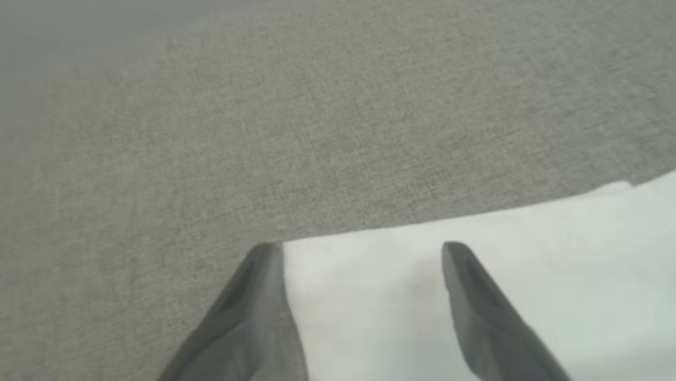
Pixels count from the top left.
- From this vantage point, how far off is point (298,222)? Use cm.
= 12.1
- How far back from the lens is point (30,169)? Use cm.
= 13.8
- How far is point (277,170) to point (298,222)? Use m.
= 0.020
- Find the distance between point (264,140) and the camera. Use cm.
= 13.8
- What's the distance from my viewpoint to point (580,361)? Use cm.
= 8.9
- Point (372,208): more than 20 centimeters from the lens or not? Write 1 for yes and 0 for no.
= 0
